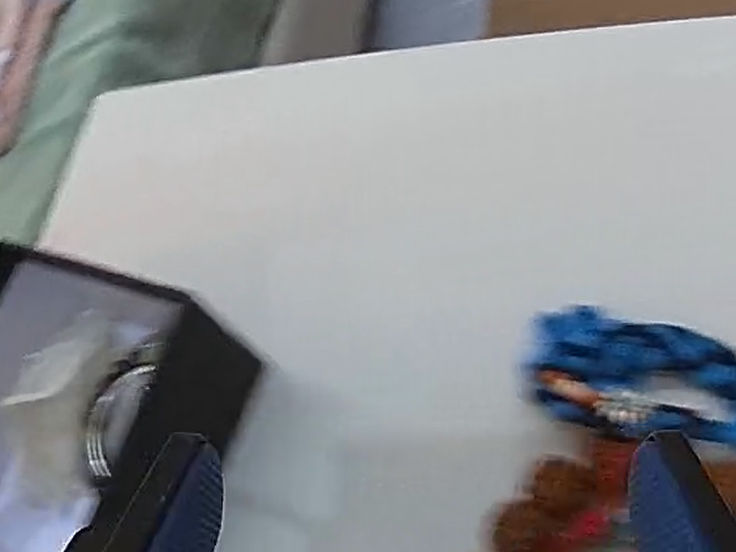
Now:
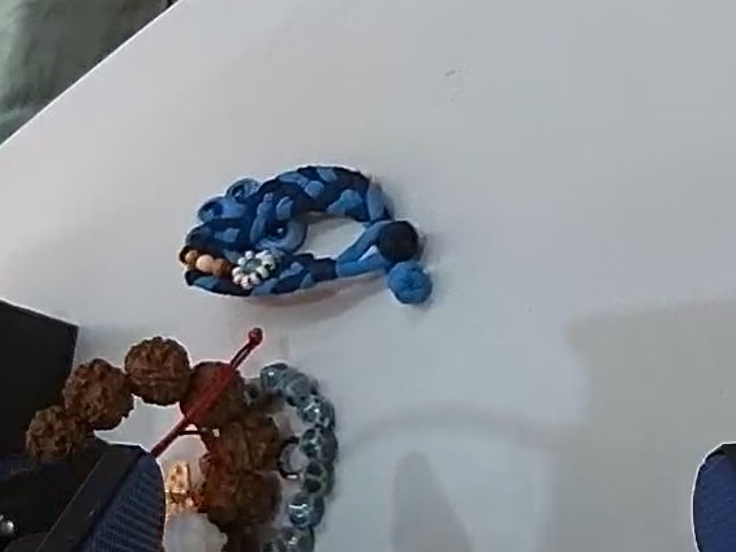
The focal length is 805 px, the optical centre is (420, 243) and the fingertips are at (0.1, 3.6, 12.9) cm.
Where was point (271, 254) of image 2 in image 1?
[642, 401]
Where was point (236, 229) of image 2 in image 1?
[586, 359]
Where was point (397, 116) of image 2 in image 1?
out of view
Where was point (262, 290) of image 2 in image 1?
[633, 432]
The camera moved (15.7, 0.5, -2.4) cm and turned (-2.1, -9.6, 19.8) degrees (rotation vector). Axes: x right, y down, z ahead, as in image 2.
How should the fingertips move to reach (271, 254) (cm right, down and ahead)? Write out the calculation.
Match in image 1: (642, 401)
Lens distortion: small
Corrected for the turn = (642, 401) rotated by (2.1, 9.6, -19.8) degrees = (831, 267)
Shift in x = 831 - 271 = 560 px
Pixels from centre = 831 - 420 = 411 px
Depth = (focal length * move right - pixels from centre * move ahead) / shift = (805 * 15.7 - 411 * (-2.4)) / 560 = (12638.5 - (-986.4)) / 560 = 13624.9 / 560 = 24.3 cm
Right of the camera = (x - centre x) * depth / focal length = (271 - 420) * 24.3 / 805 = -4.5 cm
Down from the camera = (y - centre y) * depth / focal length = (254 - 243) * 24.3 / 805 = 0.3 cm
From the fingertips = (right, down, depth) - fingertips = (-4.5, 0.3, 24.3) - (0.1, 3.6, 12.9) = (-4.6, -3.3, 11.4) cm
Would the fingertips close on that exact spot? no
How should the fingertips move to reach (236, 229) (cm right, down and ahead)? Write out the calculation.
Match in image 1: (586, 359)
Lens distortion: small
Corrected for the turn = (586, 359) rotated by (2.1, 9.6, -19.8) degrees = (756, 245)
Shift in x = 756 - 236 = 520 px
Pixels from centre = 756 - 420 = 336 px
Depth = (focal length * move right - pixels from centre * move ahead) / shift = (805 * 15.7 - 336 * (-2.4)) / 520 = (12638.5 - (-806.4)) / 520 = 13444.9 / 520 = 25.9 cm
Right of the camera = (x - centre x) * depth / focal length = (236 - 420) * 25.9 / 805 = -5.9 cm
Down from the camera = (y - centre y) * depth / focal length = (229 - 243) * 25.9 / 805 = -0.5 cm
From the fingertips = (right, down, depth) - fingertips = (-5.9, -0.5, 25.9) - (0.1, 3.6, 12.9) = (-6.0, -4.1, 13.0) cm
Would the fingertips close on that exact spot? no
